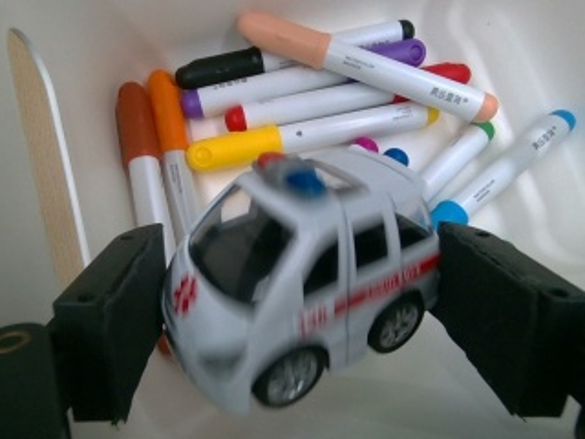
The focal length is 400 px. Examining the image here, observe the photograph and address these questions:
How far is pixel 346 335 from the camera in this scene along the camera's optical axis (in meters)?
0.08

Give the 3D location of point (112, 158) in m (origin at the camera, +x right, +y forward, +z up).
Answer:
(-0.077, 0.164, 0.026)

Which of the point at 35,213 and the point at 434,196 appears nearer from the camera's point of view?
the point at 35,213

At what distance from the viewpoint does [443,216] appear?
201 millimetres

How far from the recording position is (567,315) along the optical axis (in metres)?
0.07

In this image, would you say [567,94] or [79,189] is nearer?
[79,189]

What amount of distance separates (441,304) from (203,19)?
6.73 inches

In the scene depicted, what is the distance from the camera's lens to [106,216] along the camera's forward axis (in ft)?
0.46

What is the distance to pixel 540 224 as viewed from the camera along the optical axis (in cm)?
22.1

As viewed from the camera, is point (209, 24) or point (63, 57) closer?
point (63, 57)

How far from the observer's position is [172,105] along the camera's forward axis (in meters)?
0.19

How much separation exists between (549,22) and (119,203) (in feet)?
0.76

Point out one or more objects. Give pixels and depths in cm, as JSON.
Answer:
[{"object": "white toy ambulance", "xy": [317, 255], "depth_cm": 7.7}]

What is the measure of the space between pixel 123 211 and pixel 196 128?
66 mm

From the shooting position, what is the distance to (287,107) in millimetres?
204

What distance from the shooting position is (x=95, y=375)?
0.06 metres

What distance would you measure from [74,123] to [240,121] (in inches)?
3.33

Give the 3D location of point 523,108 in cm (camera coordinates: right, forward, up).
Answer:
(12.8, 22.8, 6.1)
